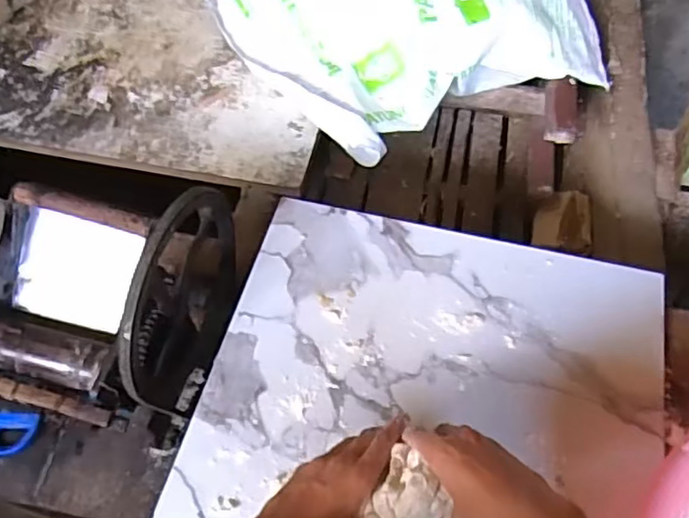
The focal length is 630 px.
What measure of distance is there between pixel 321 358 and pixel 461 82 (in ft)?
2.21

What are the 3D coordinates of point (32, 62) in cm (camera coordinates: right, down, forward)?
(-63.7, -40.2, 130.7)

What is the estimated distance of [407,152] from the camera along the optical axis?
1.40m

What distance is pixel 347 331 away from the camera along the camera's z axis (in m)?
0.74

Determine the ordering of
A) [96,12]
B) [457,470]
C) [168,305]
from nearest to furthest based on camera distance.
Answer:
1. [457,470]
2. [168,305]
3. [96,12]

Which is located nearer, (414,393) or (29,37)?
(414,393)

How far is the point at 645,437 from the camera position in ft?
2.19

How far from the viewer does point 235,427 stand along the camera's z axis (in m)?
0.69

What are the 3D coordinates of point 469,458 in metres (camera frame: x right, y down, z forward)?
(0.098, 0.155, 0.491)

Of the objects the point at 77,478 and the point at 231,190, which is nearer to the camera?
the point at 77,478

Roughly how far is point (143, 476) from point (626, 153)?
1001 mm

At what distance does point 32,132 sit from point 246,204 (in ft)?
1.42

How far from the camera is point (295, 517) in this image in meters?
0.49

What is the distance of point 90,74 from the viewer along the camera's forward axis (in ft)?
4.21

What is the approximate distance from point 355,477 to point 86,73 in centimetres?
108.1

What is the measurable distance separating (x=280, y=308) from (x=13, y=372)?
0.32 meters

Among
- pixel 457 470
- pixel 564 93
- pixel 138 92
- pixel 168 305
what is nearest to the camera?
pixel 457 470

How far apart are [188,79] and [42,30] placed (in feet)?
1.16

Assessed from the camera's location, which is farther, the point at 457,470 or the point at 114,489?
the point at 114,489

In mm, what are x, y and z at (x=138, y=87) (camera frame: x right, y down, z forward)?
(-407, -340, 1261)

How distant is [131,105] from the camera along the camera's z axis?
124.0cm

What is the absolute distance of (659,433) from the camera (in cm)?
66.8

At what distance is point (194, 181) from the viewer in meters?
1.16
